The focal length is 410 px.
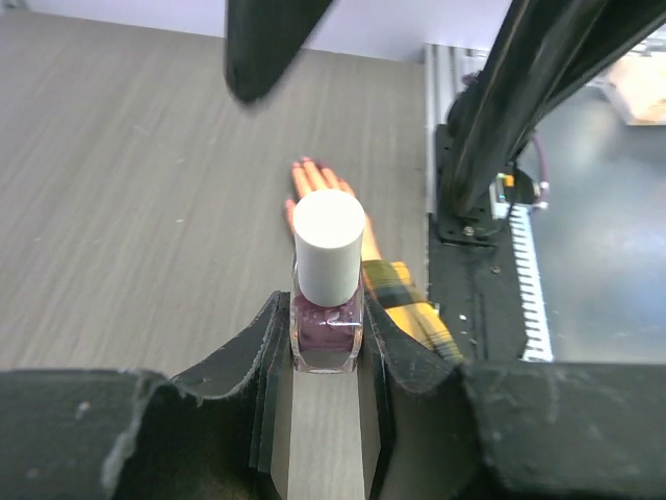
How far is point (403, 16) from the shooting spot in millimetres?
664

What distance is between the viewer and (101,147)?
1.710 ft

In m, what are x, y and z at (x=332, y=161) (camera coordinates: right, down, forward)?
(-0.002, -0.118, 0.537)

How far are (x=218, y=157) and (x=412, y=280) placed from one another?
11.47 inches

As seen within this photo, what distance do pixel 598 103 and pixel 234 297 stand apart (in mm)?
638

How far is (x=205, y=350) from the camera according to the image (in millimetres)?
393

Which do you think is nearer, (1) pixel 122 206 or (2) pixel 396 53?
(1) pixel 122 206

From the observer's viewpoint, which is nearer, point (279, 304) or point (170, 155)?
point (279, 304)

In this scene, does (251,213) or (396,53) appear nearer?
(251,213)

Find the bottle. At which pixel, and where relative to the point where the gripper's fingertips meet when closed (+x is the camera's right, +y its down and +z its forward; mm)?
(328,313), offset (2, -3, -45)

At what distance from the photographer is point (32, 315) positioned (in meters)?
0.399

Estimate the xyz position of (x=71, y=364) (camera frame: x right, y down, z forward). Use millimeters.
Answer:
(-247, 105, 380)

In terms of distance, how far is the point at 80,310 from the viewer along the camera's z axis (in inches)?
15.91

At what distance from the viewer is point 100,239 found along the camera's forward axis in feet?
1.474

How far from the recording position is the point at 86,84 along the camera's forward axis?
0.583 metres

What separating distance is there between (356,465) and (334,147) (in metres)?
0.383

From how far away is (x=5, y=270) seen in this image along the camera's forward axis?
0.421 m

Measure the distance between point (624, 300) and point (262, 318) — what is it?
0.490 m
